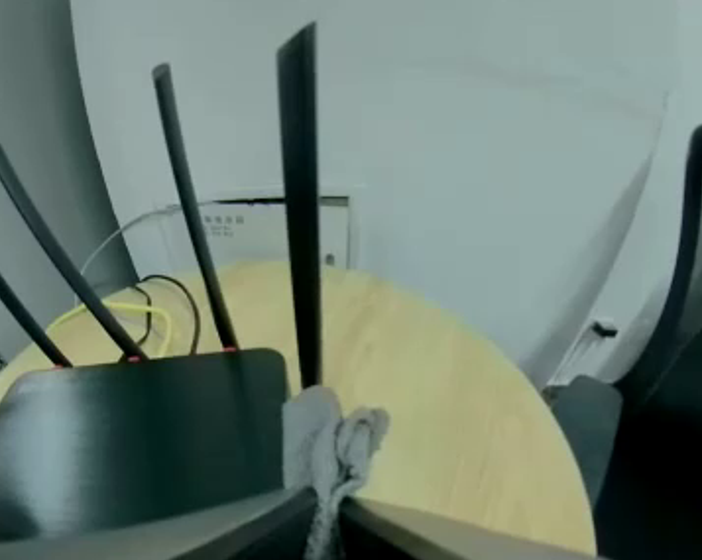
> Is the crumpled grey cloth at pixel [331, 437] less than 8 cm out from the lens? Return a boolean.
false
> Camera distance of the spot at pixel [189, 75]? Report lengths in centimeters.
35.1 cm
> I'd like the distance from the camera to the spot at pixel [575, 498]. Report lengths in centimeters.
14.5 cm
> If you measured from the camera, would the spot at pixel [404, 386] or the spot at pixel [339, 480] be closer?
the spot at pixel [339, 480]
> Camera-to-spot at pixel [443, 189] range? Report lengths in centimeters.
43.8 cm
> Determine the distance from the spot at pixel [575, 498] to the crumpled grey cloth at pixel [331, 437]. Report lengths in centimeters.
18.9 cm
> Estimate how far from the lens the spot at pixel [231, 183] is. Report lengths in centimeters.
42.6 cm
